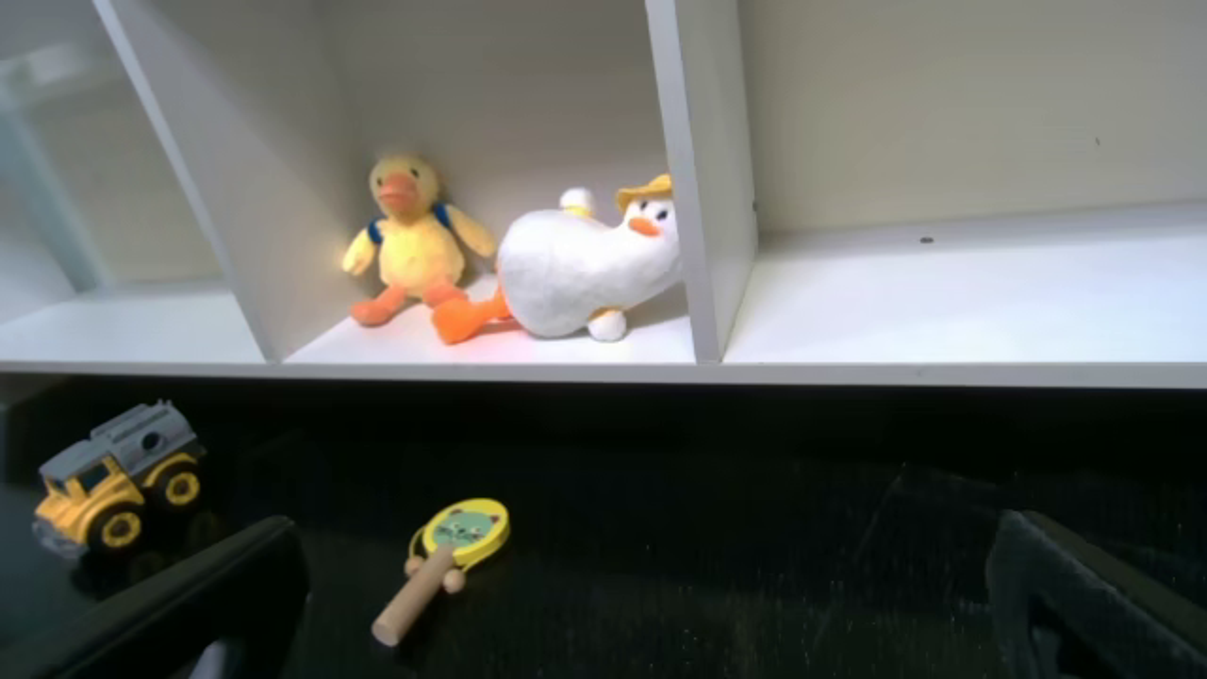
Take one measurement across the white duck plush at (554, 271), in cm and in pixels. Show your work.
Actual size ~ 7.5 cm
Edge pixels: (546, 210), (564, 335)
Size in the image = sqrt((564 - 546)**2 + (335 - 210)**2) = 126 px
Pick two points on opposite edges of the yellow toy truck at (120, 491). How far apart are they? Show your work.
Actual size ~ 7.0 cm
Edge pixels: (87, 440), (143, 528)
Size in the image = sqrt((143 - 87)**2 + (528 - 440)**2) = 104 px
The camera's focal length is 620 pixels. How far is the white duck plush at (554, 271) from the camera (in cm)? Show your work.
Depth = focal length * actual size / size in the image = 620 * 7.5 / 126 = 36.9 cm
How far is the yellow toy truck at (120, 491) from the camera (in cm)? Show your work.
Depth = focal length * actual size / size in the image = 620 * 7.0 / 104 = 41.7 cm
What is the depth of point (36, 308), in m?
0.732
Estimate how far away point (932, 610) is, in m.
0.266
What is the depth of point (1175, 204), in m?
0.387
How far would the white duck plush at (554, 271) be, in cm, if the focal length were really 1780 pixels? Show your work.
Depth = focal length * actual size / size in the image = 1780 * 7.5 / 126 = 106.0 cm
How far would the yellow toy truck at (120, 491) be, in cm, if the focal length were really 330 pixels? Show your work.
Depth = focal length * actual size / size in the image = 330 * 7.0 / 104 = 22.2 cm
